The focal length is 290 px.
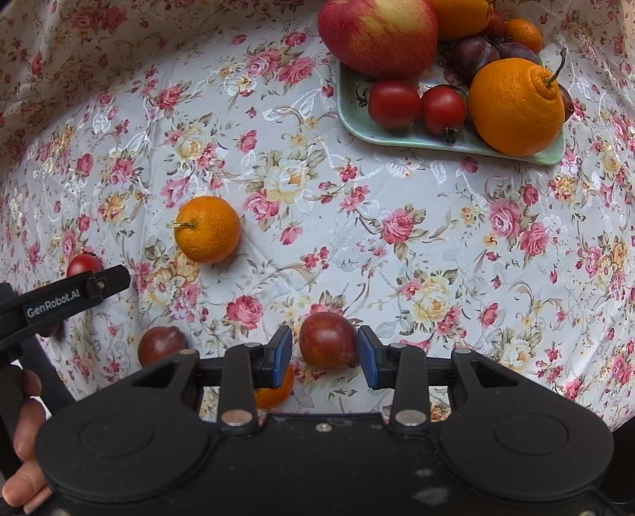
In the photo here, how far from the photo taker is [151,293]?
0.193m

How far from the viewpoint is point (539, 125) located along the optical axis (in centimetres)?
12.8

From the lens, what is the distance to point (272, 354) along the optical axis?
9.8 centimetres

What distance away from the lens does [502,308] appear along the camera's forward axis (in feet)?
0.595

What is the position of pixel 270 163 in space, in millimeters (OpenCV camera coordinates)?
(-37, -65, 189)

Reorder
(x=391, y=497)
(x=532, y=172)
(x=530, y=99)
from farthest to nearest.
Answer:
(x=532, y=172) → (x=530, y=99) → (x=391, y=497)

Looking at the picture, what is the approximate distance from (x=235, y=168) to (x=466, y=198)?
15.9 cm

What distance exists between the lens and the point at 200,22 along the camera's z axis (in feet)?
0.580

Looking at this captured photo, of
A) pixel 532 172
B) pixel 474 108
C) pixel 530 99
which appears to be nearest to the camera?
pixel 530 99

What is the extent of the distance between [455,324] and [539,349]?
84mm

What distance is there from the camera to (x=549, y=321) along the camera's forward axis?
179 mm

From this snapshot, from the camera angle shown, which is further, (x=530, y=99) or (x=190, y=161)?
(x=190, y=161)

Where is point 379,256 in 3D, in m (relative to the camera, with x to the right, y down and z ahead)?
(0.034, -0.002, 0.186)

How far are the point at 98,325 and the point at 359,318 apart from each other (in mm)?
221

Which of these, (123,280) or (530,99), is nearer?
(530,99)

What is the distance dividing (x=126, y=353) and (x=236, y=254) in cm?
13.3

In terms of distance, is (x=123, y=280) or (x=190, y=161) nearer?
(x=123, y=280)

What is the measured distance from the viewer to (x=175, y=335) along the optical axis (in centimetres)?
17.7

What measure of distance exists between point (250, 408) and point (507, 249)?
0.193 meters

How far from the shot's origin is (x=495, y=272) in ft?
0.595

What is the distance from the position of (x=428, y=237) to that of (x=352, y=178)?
0.062 metres

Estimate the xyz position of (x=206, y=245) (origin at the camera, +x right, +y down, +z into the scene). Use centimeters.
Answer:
(-6.9, -0.8, 16.1)

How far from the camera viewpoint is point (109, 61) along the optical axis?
0.603 ft
